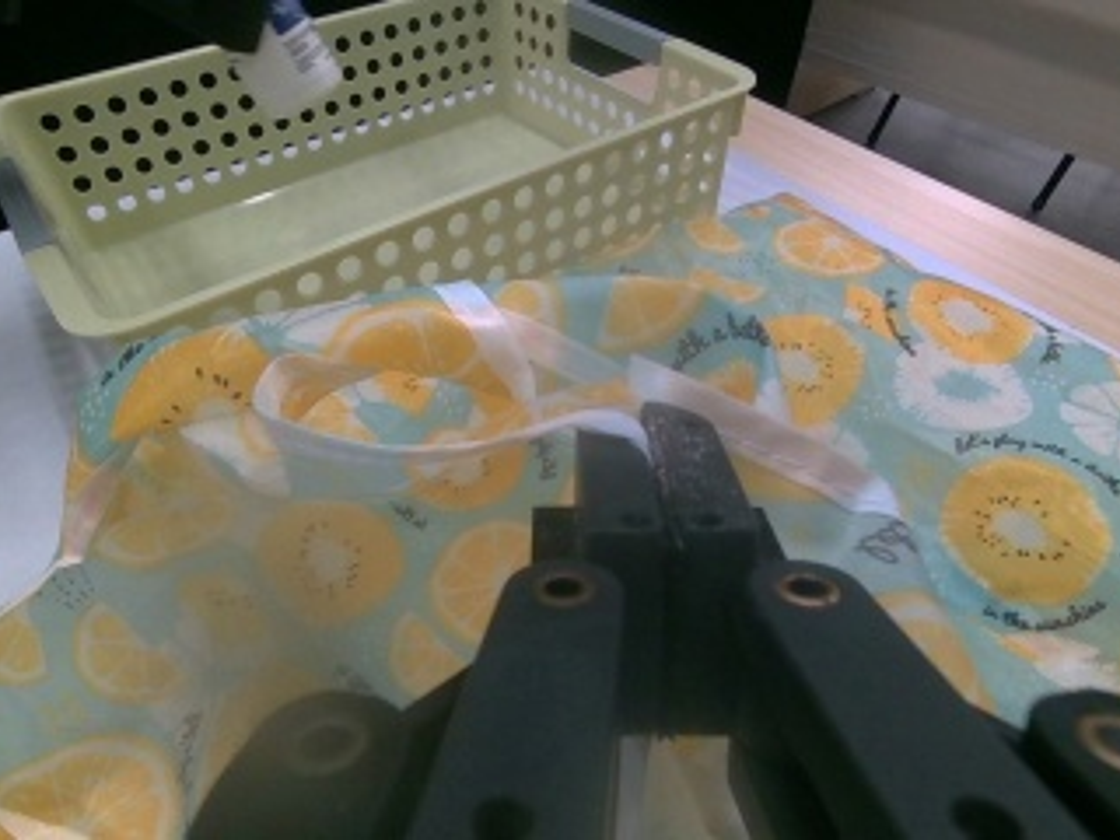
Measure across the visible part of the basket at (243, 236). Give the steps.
Real size ≈ 29.9 cm
Edges: (5, 211), (747, 92)
Size in pixels = √((747 − 5)² + (211 − 92)²) = 751 px
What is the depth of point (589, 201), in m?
0.321
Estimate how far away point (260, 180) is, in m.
0.432
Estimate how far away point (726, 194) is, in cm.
43.5
